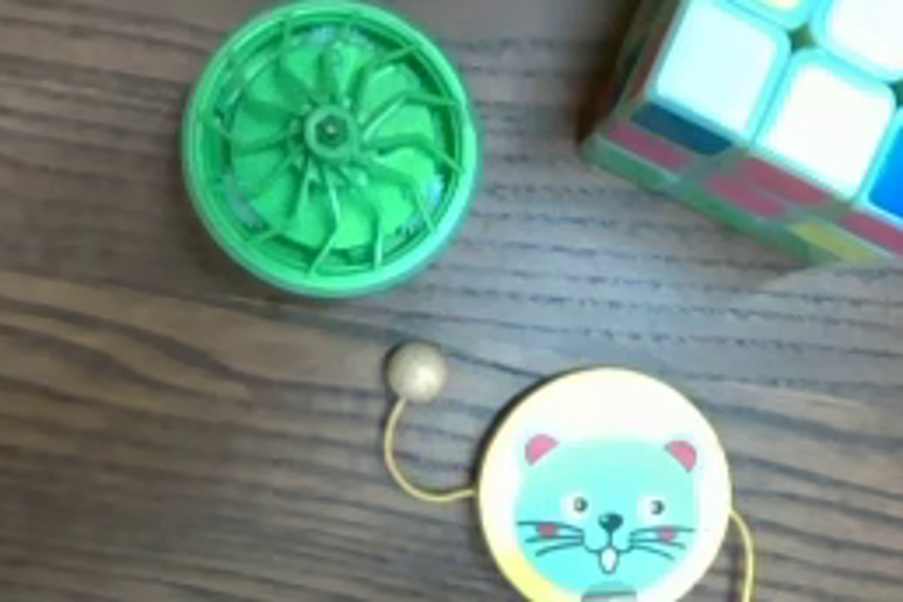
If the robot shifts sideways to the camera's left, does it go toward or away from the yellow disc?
away from
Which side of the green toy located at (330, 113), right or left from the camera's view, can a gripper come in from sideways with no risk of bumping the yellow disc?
left
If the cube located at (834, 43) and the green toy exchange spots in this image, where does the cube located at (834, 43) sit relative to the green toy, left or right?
left
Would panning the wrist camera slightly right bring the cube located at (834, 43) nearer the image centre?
yes
